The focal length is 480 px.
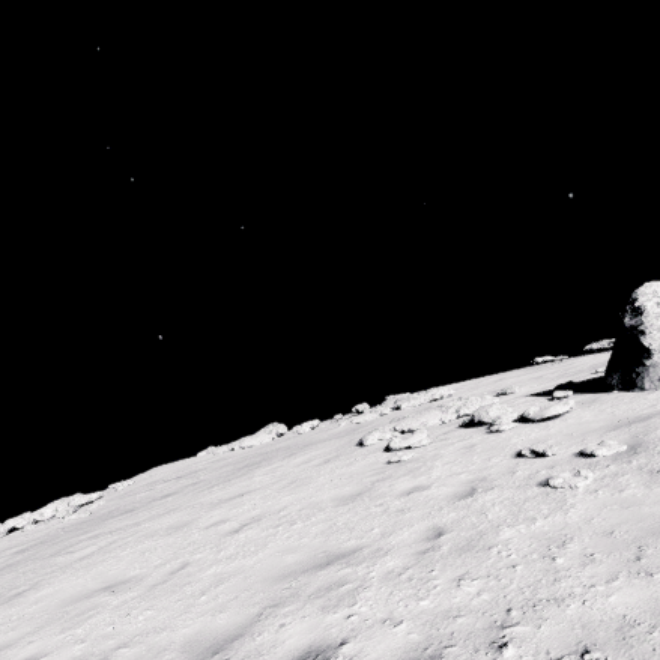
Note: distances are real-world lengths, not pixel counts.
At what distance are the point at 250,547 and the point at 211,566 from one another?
634 mm

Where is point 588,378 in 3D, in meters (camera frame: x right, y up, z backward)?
(7.35, -1.48, -14.06)

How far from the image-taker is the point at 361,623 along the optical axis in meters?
4.04

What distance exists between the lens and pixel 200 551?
7.80m

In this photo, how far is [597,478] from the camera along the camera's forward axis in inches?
231

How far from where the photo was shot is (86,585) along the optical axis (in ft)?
25.8

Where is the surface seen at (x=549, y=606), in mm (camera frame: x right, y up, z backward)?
(1620, -2070, -3489)

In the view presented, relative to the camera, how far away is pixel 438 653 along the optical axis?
3.32 meters

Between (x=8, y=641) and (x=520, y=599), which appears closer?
(x=520, y=599)

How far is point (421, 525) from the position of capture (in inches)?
237

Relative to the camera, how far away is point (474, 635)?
3.40 m

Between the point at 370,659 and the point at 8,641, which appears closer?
the point at 370,659

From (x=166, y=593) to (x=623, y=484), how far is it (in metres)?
5.94

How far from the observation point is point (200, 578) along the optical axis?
6474mm

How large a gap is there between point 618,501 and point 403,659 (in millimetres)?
3037

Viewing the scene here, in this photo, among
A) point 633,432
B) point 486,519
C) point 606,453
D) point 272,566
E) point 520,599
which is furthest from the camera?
point 633,432

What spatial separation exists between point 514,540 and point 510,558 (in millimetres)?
400

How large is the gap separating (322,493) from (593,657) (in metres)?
6.66

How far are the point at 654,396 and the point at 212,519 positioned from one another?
9025mm

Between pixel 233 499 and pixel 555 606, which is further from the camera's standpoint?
pixel 233 499

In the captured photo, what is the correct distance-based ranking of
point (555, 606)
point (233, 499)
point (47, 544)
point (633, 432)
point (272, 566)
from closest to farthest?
1. point (555, 606)
2. point (272, 566)
3. point (633, 432)
4. point (233, 499)
5. point (47, 544)

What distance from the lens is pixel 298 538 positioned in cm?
693

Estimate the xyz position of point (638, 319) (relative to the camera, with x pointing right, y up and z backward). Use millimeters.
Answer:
(6310, 133, -10277)
